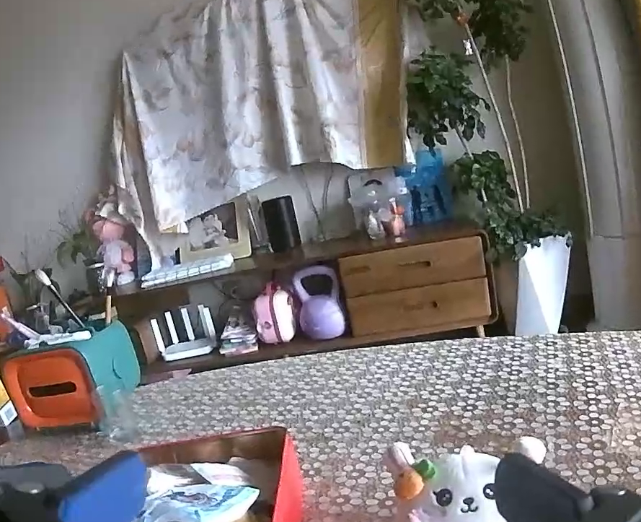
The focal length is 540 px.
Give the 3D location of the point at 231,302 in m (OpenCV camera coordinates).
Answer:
(-0.360, 0.166, 2.161)

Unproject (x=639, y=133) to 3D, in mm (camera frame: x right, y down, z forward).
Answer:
(1014, -440, 1482)

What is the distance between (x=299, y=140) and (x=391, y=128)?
34.1 cm

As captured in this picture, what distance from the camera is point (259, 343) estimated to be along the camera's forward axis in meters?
1.990

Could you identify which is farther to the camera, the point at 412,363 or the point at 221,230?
the point at 221,230

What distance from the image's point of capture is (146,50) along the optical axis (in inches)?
80.89

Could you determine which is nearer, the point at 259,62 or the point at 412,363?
the point at 412,363

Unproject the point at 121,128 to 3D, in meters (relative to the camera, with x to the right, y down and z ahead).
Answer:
(-0.830, -0.576, 2.115)

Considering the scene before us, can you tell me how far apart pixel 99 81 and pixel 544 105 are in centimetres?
182.8

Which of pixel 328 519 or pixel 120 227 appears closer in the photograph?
pixel 328 519

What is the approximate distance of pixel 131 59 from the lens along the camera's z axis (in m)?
2.070

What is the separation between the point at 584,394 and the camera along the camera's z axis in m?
0.557

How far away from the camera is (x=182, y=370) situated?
2061 millimetres

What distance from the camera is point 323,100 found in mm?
1921

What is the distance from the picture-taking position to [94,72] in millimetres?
2158

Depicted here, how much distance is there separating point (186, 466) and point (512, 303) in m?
1.553

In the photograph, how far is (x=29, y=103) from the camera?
225.2cm

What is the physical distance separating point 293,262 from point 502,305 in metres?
0.766

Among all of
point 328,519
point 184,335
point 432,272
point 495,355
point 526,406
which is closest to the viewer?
point 328,519

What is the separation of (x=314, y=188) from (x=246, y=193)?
10.68 inches

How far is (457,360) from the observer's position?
738 millimetres

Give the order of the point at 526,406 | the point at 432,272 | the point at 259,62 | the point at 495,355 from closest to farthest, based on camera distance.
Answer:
the point at 526,406, the point at 495,355, the point at 432,272, the point at 259,62

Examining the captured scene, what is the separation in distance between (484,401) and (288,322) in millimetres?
1383
